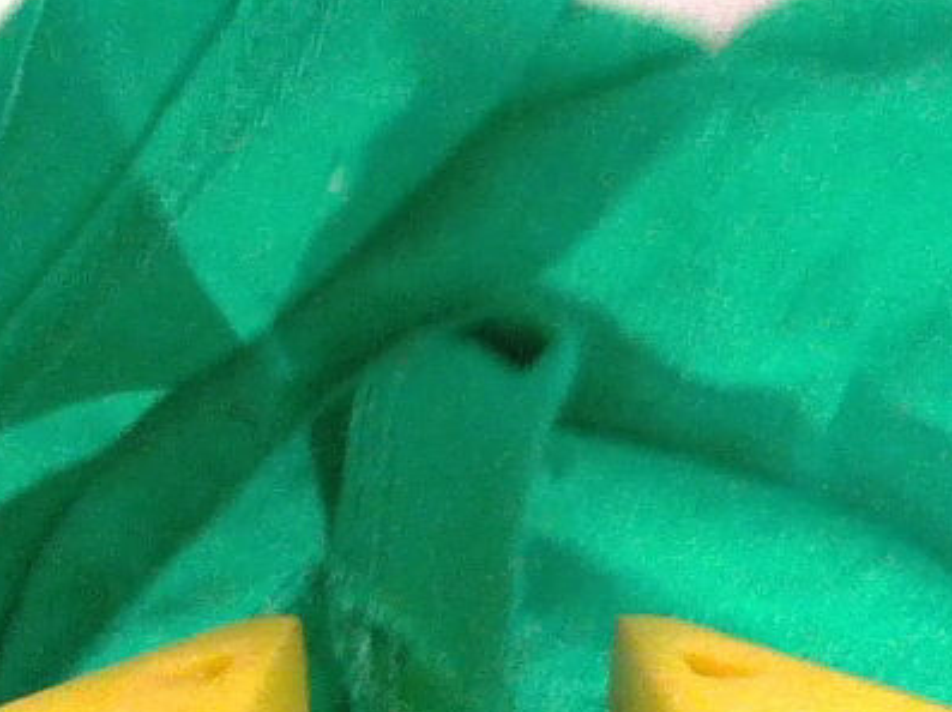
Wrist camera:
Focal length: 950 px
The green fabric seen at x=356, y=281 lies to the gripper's left.
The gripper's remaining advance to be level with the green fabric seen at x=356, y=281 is 40 mm.
